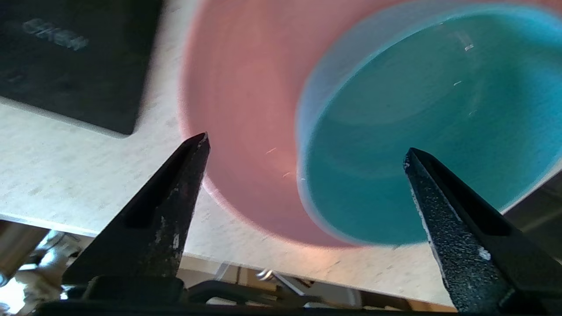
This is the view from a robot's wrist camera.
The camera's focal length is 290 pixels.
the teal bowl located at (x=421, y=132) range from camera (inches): 7
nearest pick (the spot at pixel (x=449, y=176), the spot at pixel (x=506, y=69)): spot at pixel (x=449, y=176)
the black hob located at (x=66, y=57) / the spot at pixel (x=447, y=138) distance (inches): 8
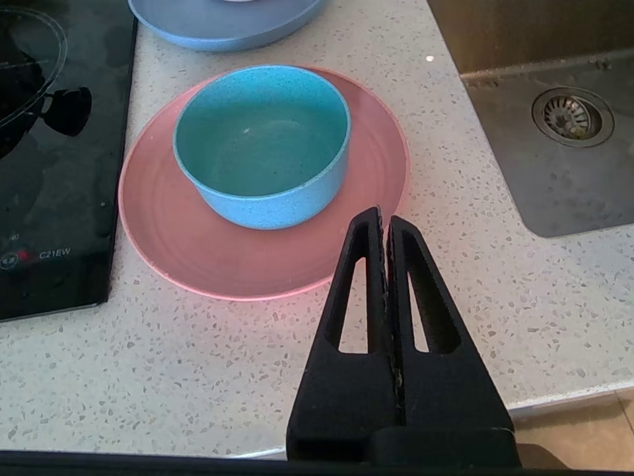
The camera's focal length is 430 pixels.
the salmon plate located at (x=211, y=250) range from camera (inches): 9
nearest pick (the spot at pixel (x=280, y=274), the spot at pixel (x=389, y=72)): spot at pixel (x=280, y=274)
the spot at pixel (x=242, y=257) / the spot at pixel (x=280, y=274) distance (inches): 1
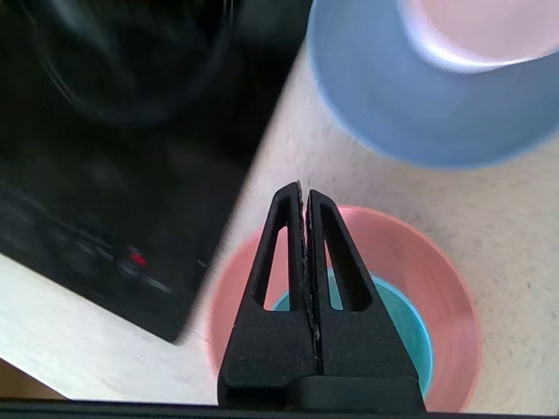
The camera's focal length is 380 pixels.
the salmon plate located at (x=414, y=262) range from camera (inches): 11
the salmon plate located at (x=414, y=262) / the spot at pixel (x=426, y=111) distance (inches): 4
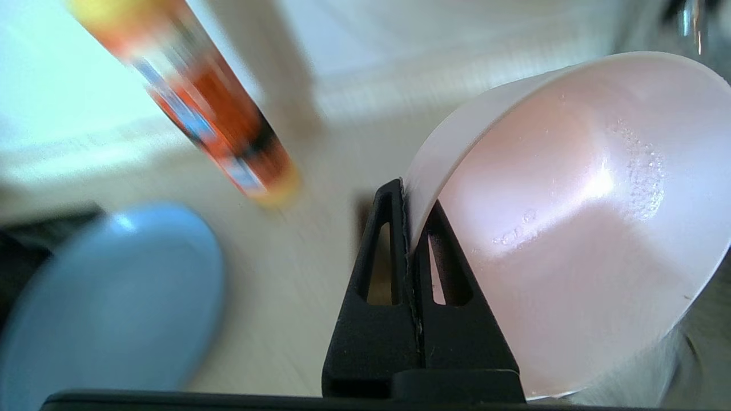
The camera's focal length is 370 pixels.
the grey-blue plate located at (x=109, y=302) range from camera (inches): 13
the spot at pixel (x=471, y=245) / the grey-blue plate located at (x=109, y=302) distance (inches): 13
